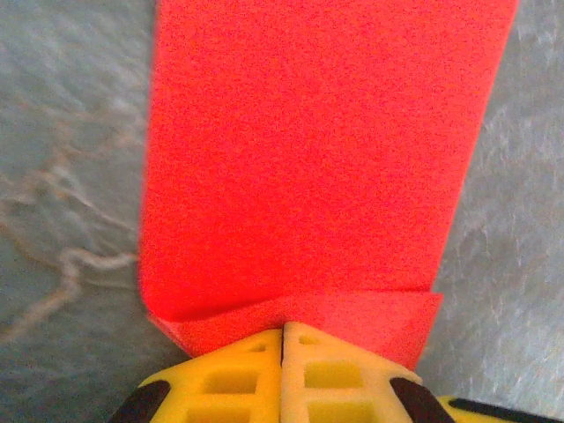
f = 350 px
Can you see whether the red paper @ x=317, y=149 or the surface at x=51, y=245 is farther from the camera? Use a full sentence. Seen from the camera, of the red paper @ x=317, y=149 and the surface at x=51, y=245 the further one is the red paper @ x=317, y=149.
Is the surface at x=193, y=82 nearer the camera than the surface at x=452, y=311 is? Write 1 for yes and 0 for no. 1
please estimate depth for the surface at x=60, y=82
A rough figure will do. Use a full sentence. Looking through the camera, the surface at x=60, y=82 is about 6cm away.
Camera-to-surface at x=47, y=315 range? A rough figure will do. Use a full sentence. The image puts the surface at x=47, y=315 at a depth of 6cm.
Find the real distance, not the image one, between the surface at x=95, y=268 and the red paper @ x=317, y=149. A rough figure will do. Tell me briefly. The surface at x=95, y=268 and the red paper @ x=317, y=149 are 5cm apart.
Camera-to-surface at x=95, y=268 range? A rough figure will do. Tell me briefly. The surface at x=95, y=268 sits 6cm from the camera.
